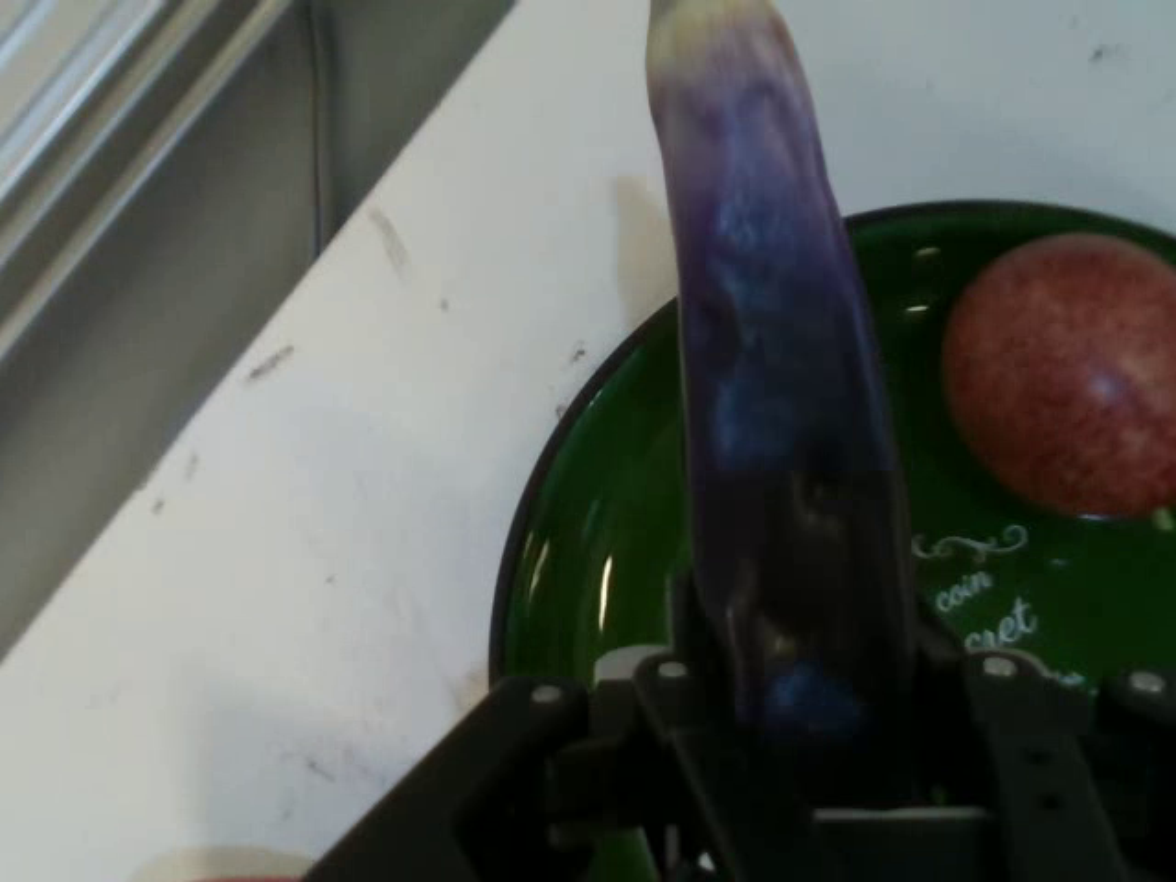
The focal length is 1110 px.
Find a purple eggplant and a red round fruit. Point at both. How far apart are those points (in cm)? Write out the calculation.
Purple eggplant: pixel (798, 497), depth ≈ 15.3 cm
Red round fruit: pixel (1059, 344), depth ≈ 23.4 cm
Offset in the image plane ≈ 7.5 cm
Depth offset = 23.4 - 15.3 = 8.1 cm
Distance = sqrt(offset in the image plane^2 + depth offset^2) = sqrt(7.5^2 + 8.1^2) = 11.0 cm
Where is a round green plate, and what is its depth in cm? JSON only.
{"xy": [1072, 592], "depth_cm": 27.6}
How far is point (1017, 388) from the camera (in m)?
0.239
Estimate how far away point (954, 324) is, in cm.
26.0
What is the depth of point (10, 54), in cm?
40.8
